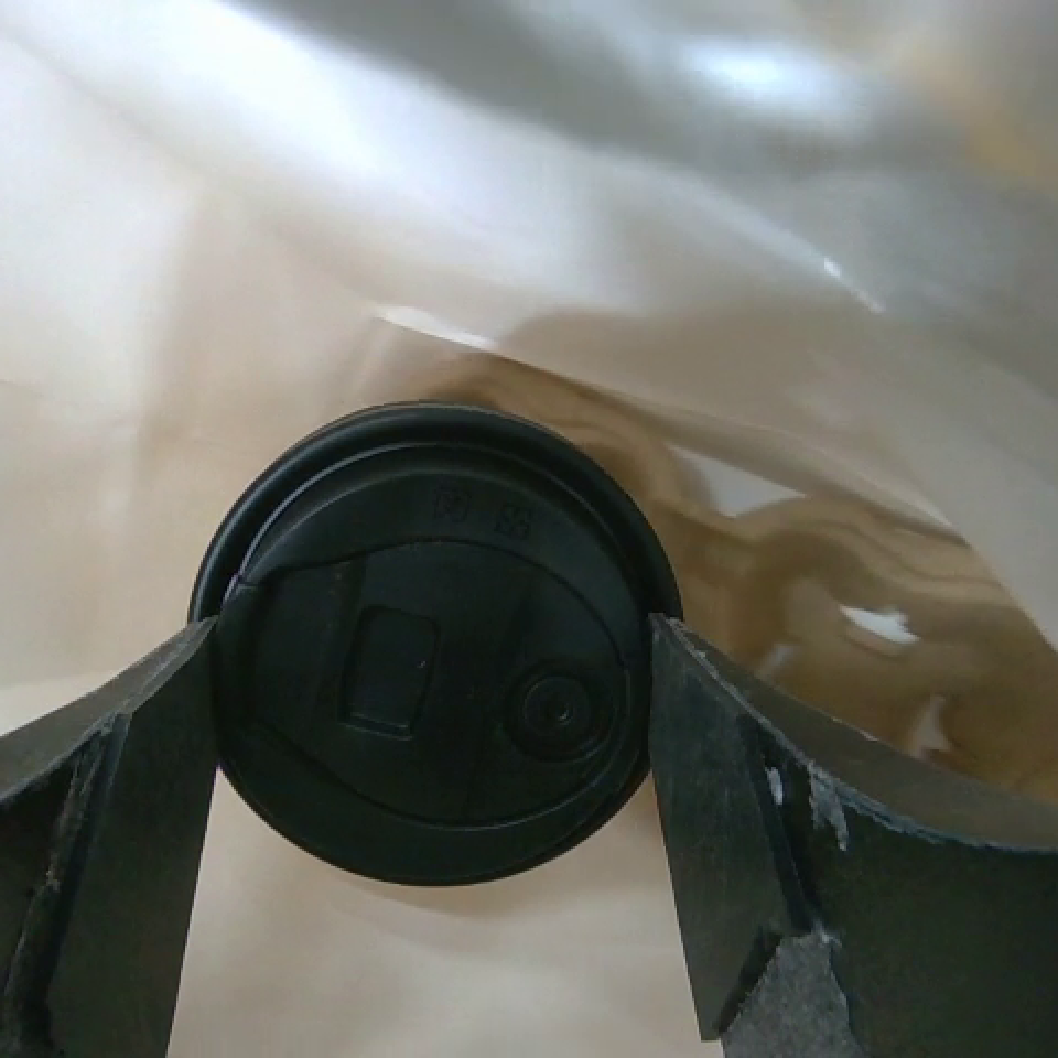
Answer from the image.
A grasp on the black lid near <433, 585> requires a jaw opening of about 7.8 cm.
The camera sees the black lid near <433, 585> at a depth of 13.9 cm.
